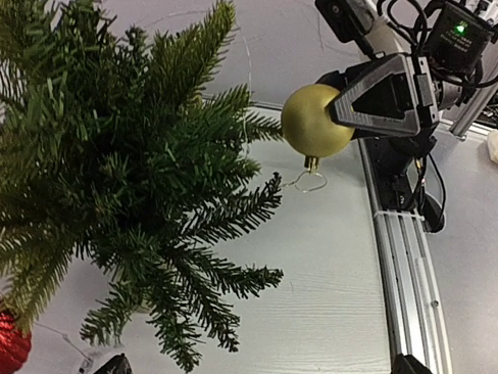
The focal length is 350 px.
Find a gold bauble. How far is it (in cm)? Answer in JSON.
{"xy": [310, 132], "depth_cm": 24.2}
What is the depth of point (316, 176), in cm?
61.8
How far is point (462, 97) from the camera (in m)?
0.34
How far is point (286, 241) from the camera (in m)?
0.53
